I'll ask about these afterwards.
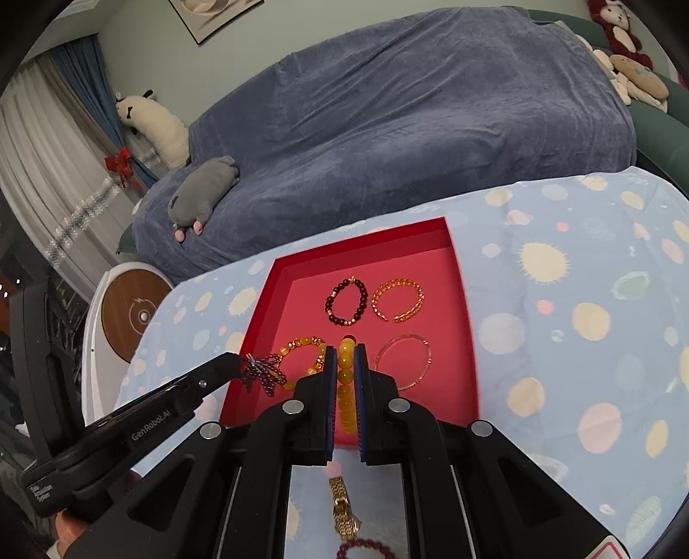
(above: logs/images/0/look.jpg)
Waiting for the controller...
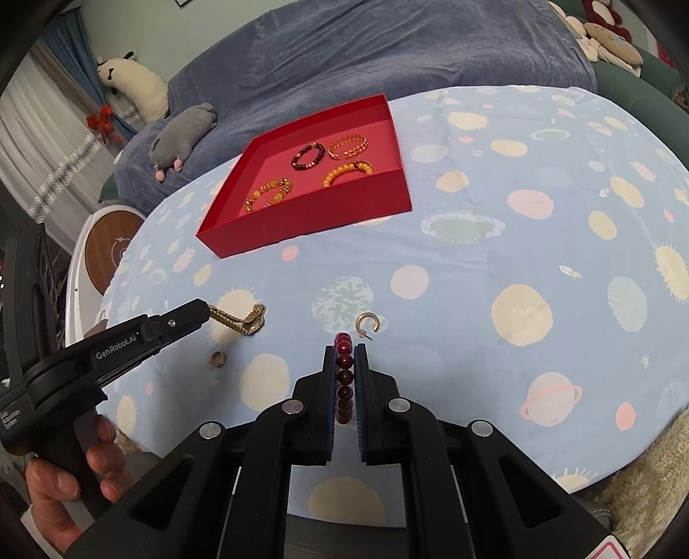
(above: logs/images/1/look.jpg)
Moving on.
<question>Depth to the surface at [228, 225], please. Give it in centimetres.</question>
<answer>Roughly 26.0 cm.</answer>
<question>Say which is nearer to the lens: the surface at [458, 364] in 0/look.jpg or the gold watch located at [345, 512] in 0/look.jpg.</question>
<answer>The gold watch located at [345, 512] in 0/look.jpg.</answer>
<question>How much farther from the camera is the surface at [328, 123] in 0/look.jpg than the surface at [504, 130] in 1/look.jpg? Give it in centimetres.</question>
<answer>72.9 cm.</answer>
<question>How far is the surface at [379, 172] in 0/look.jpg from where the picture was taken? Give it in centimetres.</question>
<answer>Roughly 75.2 cm.</answer>
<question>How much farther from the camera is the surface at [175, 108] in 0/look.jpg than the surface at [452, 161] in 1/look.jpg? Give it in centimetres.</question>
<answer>94.2 cm.</answer>
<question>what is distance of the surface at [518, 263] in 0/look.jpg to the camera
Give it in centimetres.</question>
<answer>Roughly 25.9 cm.</answer>
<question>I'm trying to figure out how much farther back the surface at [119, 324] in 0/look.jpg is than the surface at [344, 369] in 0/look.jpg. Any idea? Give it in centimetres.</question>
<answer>Roughly 69.8 cm.</answer>
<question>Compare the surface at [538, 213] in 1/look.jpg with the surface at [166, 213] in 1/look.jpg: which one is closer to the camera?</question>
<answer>The surface at [538, 213] in 1/look.jpg.</answer>
